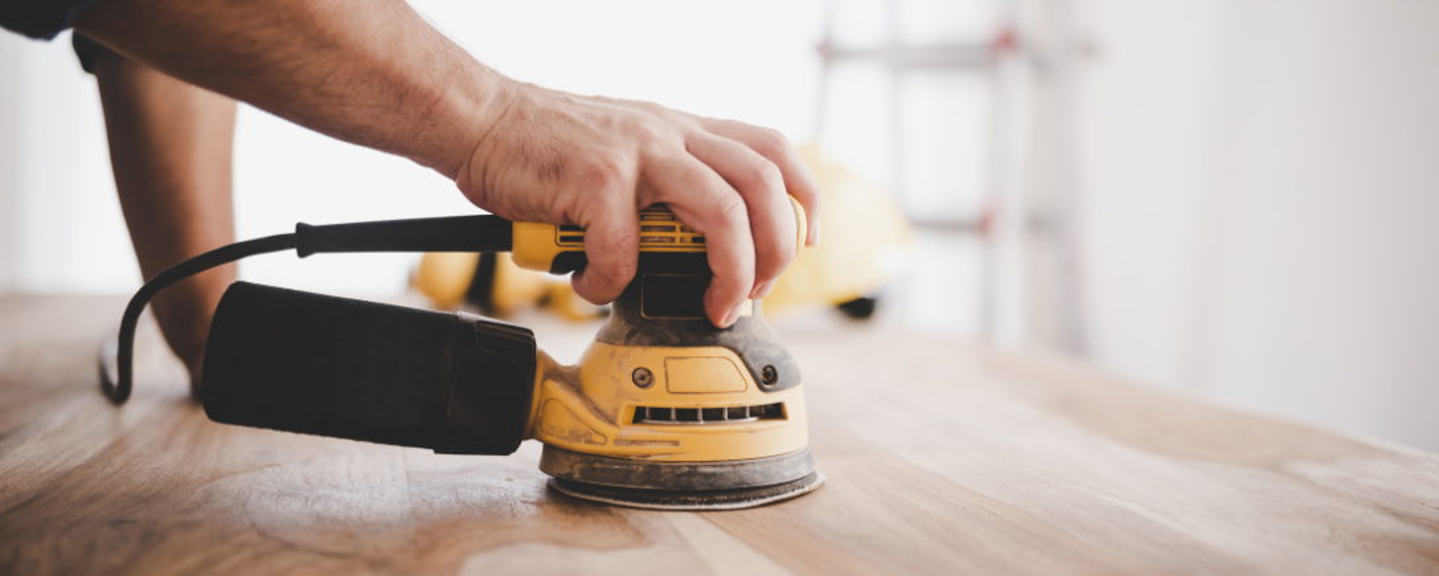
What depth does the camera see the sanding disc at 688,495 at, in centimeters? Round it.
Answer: 43 cm
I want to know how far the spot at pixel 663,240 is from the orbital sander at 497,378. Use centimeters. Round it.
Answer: 10 cm
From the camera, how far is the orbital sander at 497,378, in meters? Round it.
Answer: 0.43 m
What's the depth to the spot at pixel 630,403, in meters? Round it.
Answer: 0.43 m
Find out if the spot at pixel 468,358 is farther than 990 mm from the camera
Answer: nope
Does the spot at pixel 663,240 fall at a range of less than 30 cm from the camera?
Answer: nope
